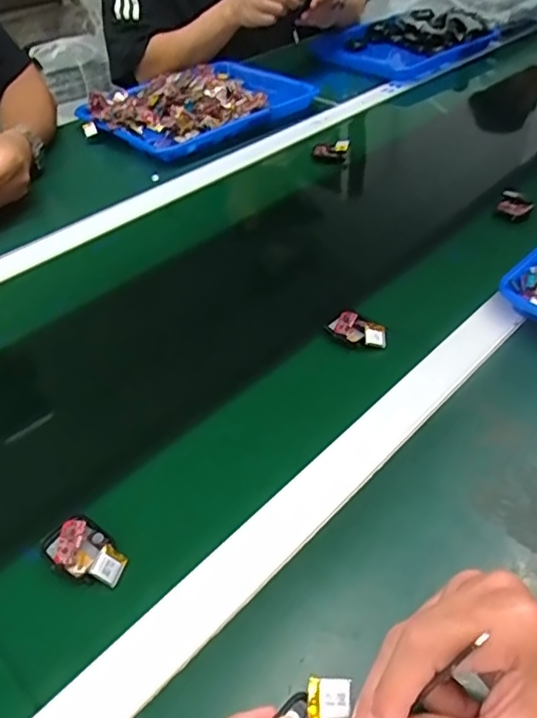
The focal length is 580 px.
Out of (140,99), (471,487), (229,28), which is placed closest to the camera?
(471,487)

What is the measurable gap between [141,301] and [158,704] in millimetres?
1107

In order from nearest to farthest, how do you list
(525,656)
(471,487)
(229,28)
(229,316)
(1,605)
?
(525,656), (1,605), (471,487), (229,28), (229,316)

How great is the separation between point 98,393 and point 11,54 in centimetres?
75.5

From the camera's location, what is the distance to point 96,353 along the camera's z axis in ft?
4.53

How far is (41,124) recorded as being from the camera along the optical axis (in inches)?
34.50

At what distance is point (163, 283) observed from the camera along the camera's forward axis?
135.3 centimetres

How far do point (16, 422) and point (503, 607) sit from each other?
1.00 meters

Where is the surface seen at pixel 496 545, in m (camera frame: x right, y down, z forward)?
(0.158, 0.129, 0.399)

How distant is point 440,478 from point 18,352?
2.882ft

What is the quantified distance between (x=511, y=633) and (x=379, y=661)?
0.195ft

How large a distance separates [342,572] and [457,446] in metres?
0.14

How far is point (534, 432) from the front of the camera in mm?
458

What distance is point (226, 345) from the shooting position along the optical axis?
1451 mm

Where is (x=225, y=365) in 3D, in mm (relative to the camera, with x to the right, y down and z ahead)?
(-108, 17, 1455)

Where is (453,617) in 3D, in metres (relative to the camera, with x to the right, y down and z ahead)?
(0.079, 0.111, 0.247)

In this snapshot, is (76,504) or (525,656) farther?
(76,504)

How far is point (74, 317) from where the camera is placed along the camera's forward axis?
1335mm

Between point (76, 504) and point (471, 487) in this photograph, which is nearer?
point (471, 487)

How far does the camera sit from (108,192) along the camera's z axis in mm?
812

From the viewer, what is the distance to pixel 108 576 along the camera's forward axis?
0.38 metres

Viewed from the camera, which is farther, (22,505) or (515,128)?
(515,128)

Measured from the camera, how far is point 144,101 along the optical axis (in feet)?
2.94
